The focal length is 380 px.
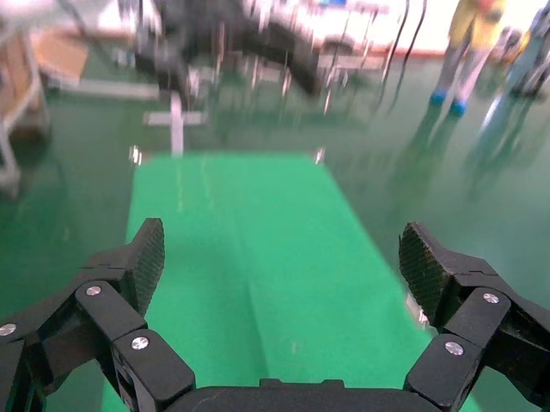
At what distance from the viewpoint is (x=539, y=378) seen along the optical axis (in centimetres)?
9.4

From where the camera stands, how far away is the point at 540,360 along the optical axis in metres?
0.091

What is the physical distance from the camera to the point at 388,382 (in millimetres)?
594

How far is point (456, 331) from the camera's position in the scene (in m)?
0.089
